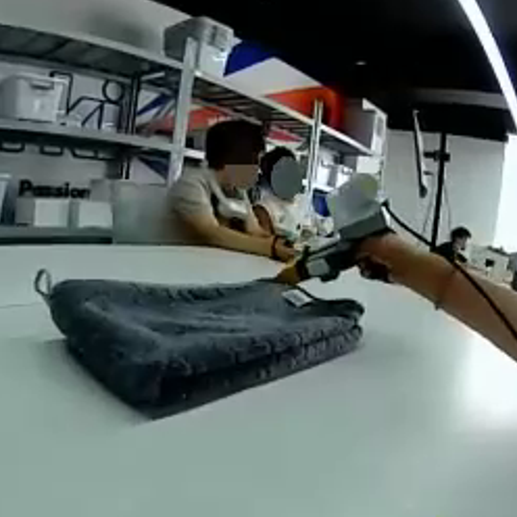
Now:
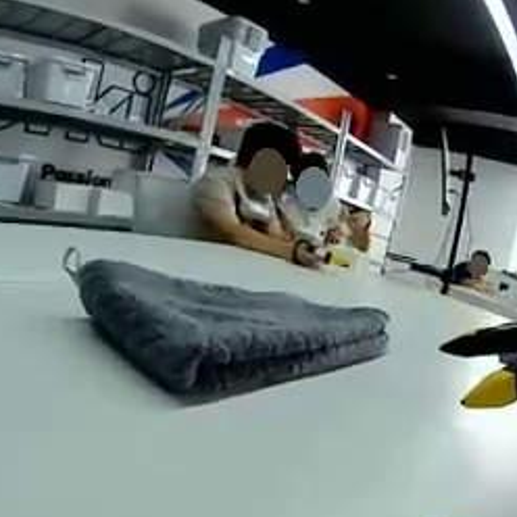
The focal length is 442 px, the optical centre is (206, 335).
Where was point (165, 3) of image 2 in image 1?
[129, 10]
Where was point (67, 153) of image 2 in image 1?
[43, 167]
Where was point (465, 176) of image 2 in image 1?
[440, 156]
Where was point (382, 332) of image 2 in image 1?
[356, 326]
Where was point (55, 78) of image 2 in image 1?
[24, 94]
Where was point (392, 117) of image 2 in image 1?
[365, 103]
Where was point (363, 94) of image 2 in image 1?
[334, 83]
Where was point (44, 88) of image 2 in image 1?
[14, 105]
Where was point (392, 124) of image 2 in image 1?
[366, 109]
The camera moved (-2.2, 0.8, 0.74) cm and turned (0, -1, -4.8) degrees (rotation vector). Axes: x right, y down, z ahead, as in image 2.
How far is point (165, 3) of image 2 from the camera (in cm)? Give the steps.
In image 1: (129, 10)
Lens distortion: too large to triangulate
Depth by eye ≈ 274.5 cm
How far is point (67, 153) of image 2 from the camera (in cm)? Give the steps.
In image 1: (43, 167)
Lens distortion: too large to triangulate
Depth by eye ≈ 271.8 cm
